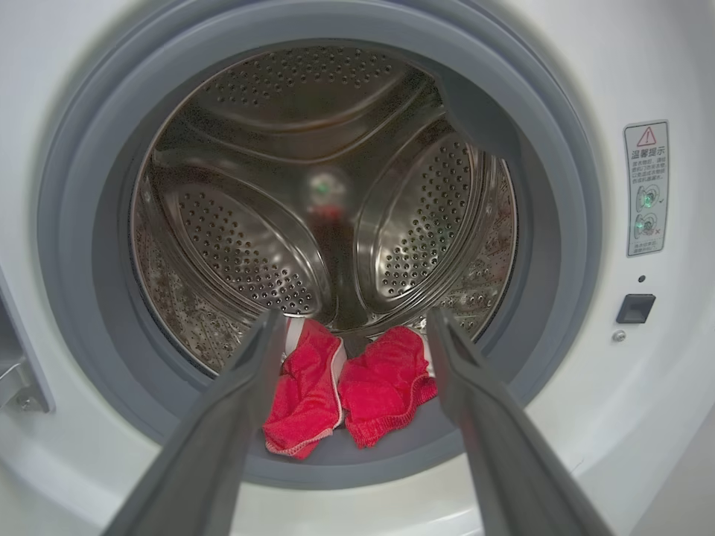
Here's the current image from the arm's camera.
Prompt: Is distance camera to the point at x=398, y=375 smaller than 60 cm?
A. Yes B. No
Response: A.

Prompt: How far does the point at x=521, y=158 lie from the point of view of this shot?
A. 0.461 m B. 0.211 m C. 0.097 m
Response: B.

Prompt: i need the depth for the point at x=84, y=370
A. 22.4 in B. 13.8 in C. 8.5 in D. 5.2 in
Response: C.

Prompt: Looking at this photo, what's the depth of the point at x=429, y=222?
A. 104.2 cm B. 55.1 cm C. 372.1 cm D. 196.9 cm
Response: B.

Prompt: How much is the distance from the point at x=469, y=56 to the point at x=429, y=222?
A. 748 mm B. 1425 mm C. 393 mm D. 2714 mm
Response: C.

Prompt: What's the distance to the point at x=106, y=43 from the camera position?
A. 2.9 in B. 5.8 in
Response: B.

